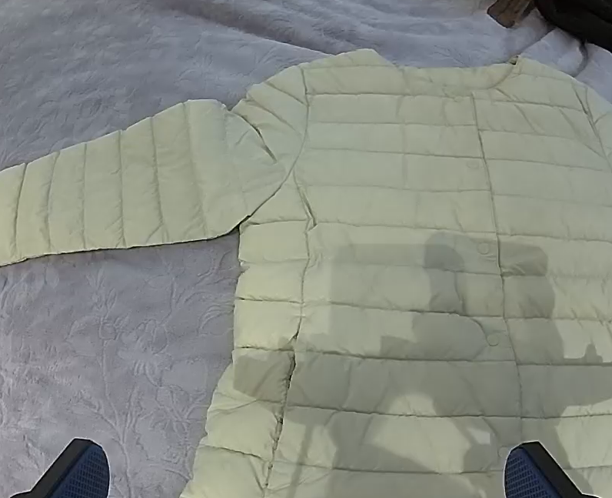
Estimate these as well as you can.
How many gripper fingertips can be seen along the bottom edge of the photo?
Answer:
two
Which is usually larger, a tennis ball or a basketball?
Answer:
a basketball
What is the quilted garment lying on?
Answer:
a soft patterned blanket
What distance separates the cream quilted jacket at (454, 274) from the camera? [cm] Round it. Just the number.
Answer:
37
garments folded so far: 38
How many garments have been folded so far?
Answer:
38 garments
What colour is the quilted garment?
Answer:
The quilted garment is pale yellow-green.
